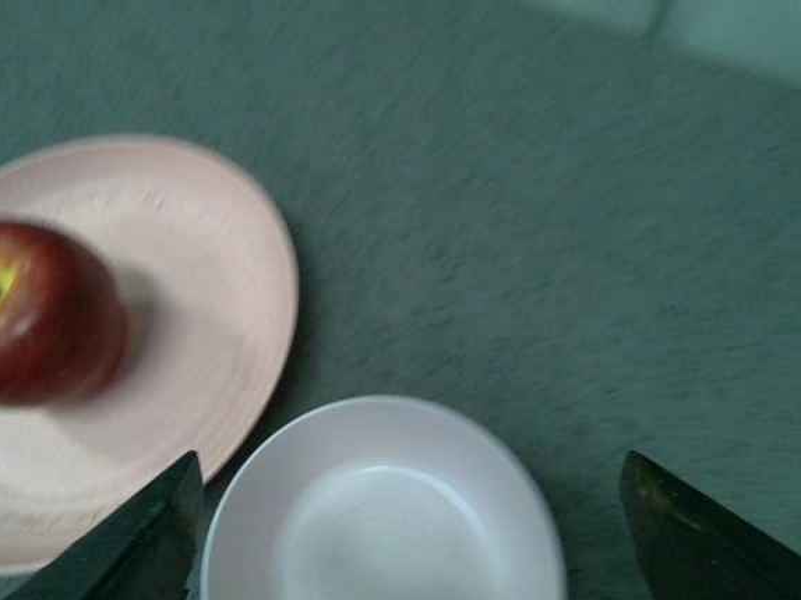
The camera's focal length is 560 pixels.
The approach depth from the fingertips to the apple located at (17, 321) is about 10.7 cm.
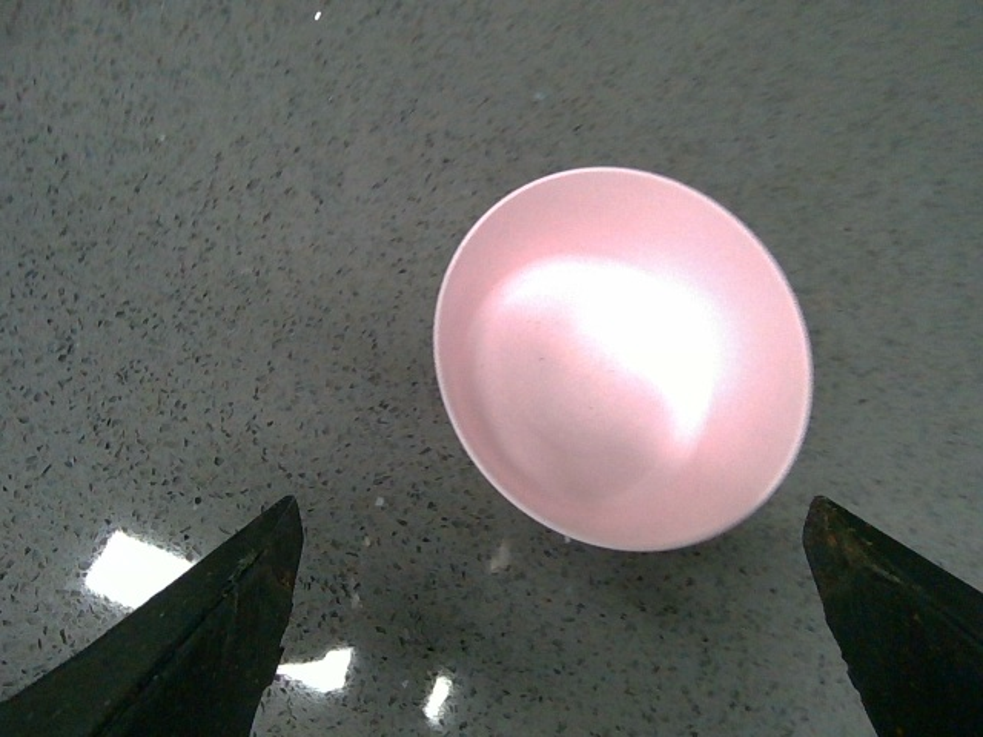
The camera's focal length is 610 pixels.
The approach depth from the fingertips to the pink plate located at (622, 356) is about 12.3 cm.
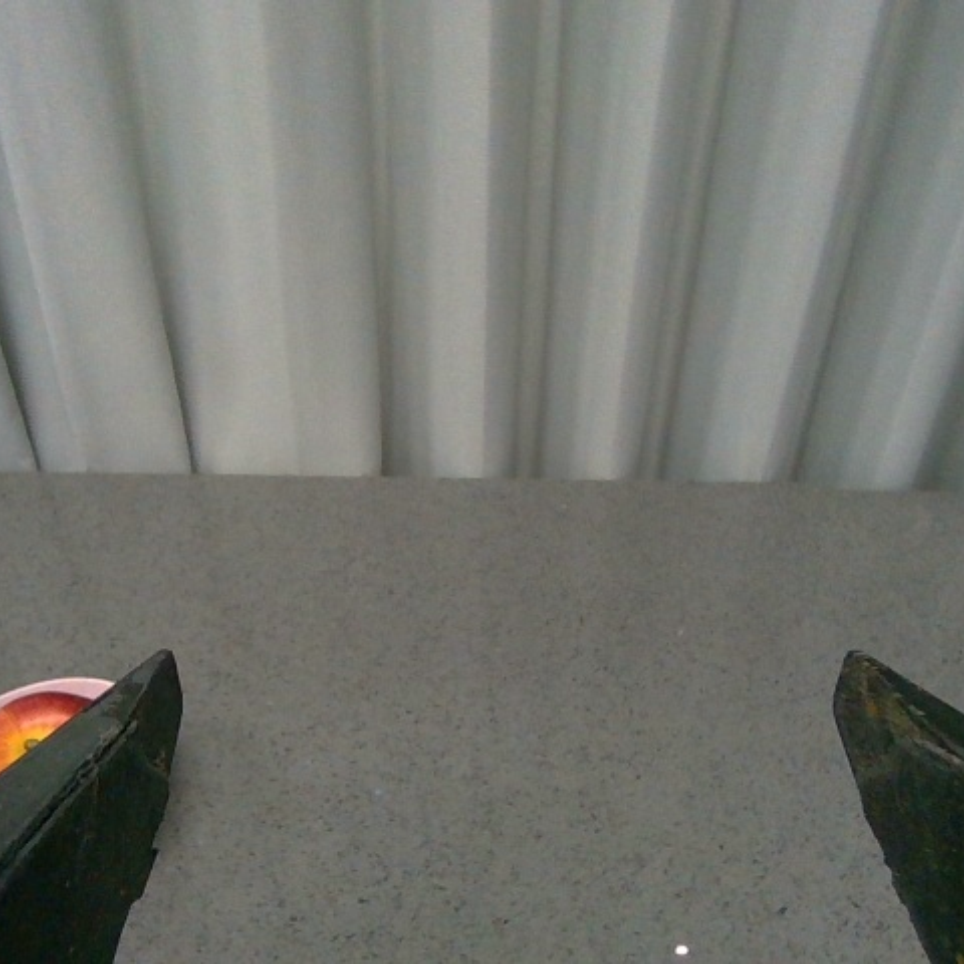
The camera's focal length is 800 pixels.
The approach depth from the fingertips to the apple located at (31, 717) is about 20.5 cm.
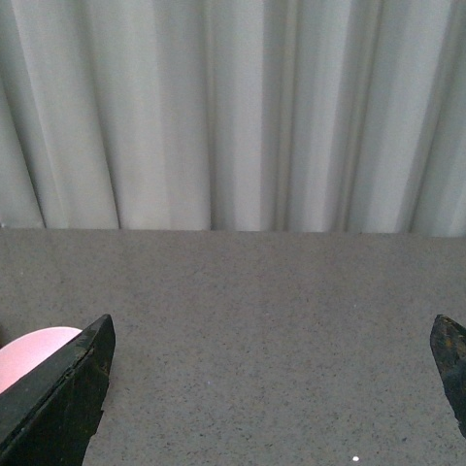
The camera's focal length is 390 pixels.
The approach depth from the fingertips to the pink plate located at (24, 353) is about 22.7 cm.
